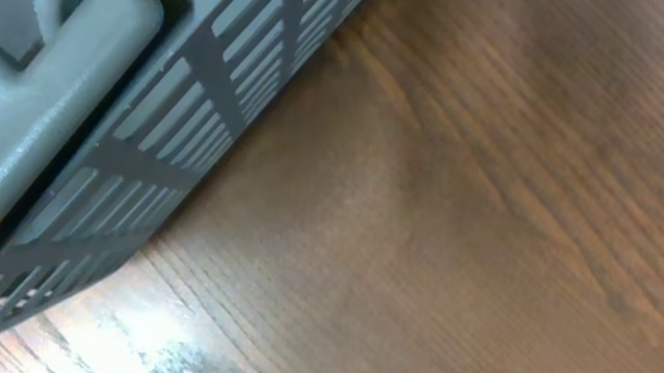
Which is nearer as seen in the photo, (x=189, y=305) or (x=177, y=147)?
(x=177, y=147)

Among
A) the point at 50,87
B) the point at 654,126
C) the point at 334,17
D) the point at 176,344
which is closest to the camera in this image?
the point at 50,87

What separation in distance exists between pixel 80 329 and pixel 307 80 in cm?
21.1

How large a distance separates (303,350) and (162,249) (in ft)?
0.355

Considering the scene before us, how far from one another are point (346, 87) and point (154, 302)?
18.1 centimetres

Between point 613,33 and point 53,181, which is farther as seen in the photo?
point 613,33

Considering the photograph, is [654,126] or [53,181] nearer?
[53,181]

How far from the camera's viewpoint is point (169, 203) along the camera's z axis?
27.8cm

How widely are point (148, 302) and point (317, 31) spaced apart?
19.5 centimetres

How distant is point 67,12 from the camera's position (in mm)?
105

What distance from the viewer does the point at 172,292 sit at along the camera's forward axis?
1.112ft

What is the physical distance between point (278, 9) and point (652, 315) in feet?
1.031

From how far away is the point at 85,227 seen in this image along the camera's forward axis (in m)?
0.179

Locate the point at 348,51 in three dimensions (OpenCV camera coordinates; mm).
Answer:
(10, -85, 360)

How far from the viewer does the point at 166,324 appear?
337mm

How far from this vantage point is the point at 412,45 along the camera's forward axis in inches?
14.25

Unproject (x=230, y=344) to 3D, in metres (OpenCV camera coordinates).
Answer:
(-0.063, 0.099, 0.337)

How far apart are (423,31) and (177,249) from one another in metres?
0.208

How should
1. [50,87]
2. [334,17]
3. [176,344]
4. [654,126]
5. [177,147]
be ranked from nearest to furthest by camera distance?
[50,87] < [177,147] < [334,17] < [176,344] < [654,126]

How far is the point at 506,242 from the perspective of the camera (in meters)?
0.351

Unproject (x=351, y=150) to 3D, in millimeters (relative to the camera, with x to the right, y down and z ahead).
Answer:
(12, -22, 353)

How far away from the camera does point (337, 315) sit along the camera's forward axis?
1.122ft

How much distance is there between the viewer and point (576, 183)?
357 mm
